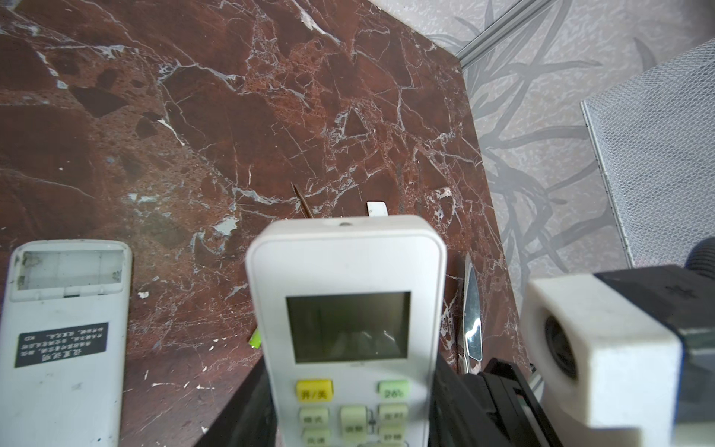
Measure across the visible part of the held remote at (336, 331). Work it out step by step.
Actual span ≈ 5.3 cm
Endpoints: (260, 331), (438, 331)
Span in pixels = 438 - 260 = 178 px
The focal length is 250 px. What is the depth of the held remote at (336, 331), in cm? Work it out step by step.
Depth = focal length × actual span / span in pixels = 250 × 5.3 / 178 = 7.4 cm
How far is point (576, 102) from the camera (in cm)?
50.2
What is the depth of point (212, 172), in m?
0.238
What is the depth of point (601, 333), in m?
0.064
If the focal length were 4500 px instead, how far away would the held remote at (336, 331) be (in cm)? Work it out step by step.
Depth = focal length × actual span / span in pixels = 4500 × 5.3 / 178 = 134.0 cm
